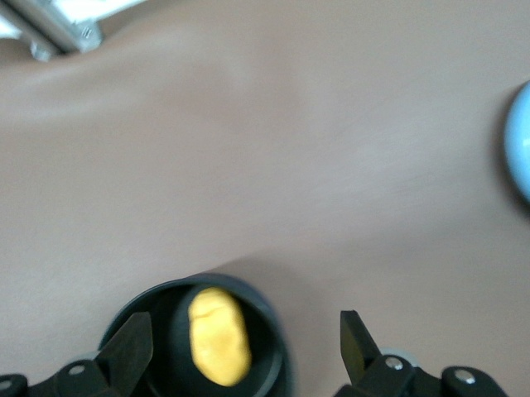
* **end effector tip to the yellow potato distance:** 156 mm
